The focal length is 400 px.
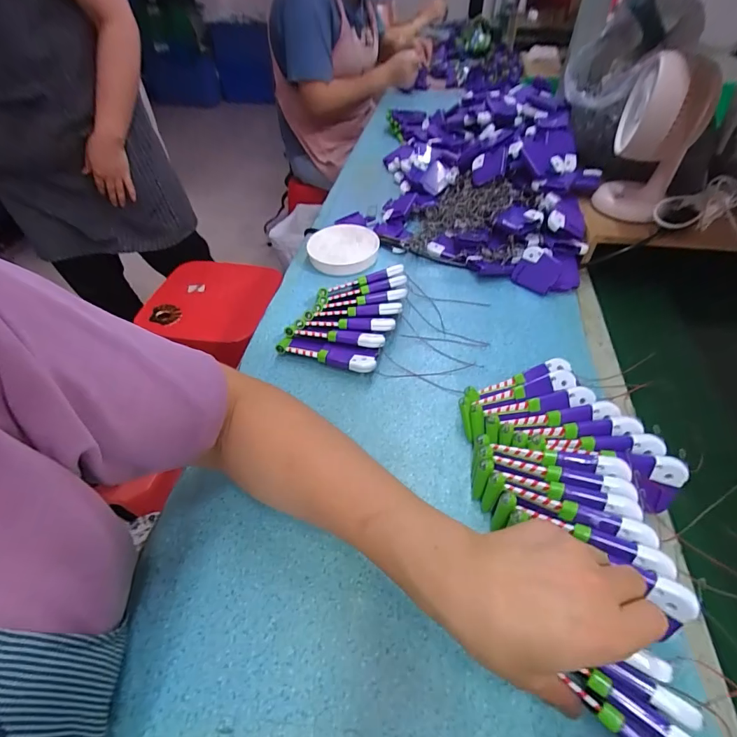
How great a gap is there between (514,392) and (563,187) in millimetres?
380

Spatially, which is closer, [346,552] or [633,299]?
[346,552]

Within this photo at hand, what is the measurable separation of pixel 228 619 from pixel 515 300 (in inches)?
19.15

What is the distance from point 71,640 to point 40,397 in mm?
123

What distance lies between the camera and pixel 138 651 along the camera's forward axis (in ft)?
0.920

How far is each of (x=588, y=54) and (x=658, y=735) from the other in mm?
855

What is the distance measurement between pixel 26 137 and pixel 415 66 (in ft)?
3.408

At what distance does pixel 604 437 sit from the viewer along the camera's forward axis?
345 millimetres

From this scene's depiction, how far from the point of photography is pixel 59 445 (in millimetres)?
192

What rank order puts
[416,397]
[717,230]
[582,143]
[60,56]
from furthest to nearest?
[60,56], [582,143], [717,230], [416,397]

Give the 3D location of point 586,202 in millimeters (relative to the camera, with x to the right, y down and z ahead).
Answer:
(333, -253, 614)

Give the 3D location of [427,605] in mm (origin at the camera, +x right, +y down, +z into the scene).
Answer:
(33, 132, 217)

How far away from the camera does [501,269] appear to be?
582mm

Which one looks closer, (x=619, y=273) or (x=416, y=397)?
(x=416, y=397)

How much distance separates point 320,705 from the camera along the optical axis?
0.848 ft

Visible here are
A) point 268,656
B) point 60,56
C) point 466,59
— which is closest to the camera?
point 268,656

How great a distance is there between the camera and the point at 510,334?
50.1 centimetres

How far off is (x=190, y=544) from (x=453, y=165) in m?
0.710

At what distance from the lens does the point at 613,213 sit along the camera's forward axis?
57.7 centimetres

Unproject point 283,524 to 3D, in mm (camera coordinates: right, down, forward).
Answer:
(-74, 136, 343)

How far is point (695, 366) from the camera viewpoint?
2.175 ft

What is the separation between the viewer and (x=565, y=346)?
18.91 inches
